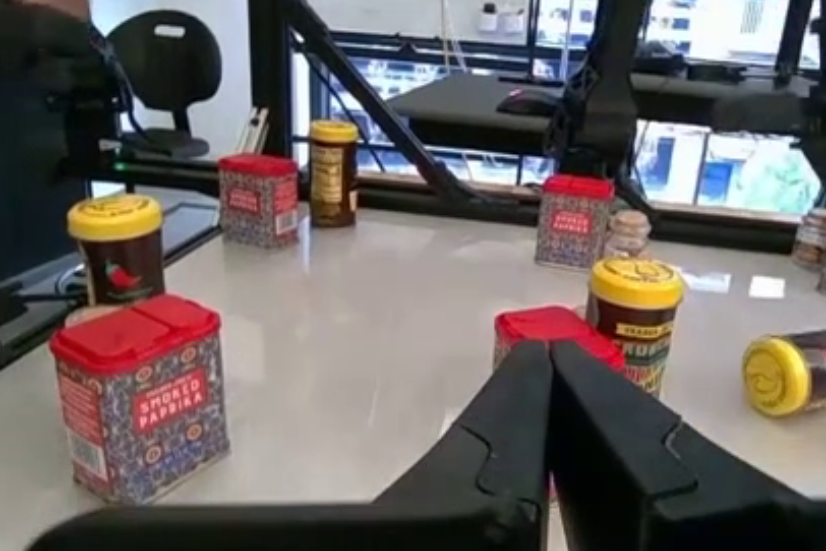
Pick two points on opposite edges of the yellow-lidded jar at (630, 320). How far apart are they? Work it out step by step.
Physical size ≈ 4.4 cm
Opposite edges: (587, 310), (670, 331)
Size in the image = √((670 − 587)² + (331 − 310)²) = 86 px
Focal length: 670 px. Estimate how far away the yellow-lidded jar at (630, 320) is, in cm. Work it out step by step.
Distance = focal length × physical size ÷ size in the image = 670 × 4.4 ÷ 86 = 34.3 cm
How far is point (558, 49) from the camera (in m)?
3.34
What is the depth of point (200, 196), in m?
0.79
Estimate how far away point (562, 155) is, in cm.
72.1
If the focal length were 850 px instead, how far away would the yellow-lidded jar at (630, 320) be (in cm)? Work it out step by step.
Distance = focal length × physical size ÷ size in the image = 850 × 4.4 ÷ 86 = 43.5 cm
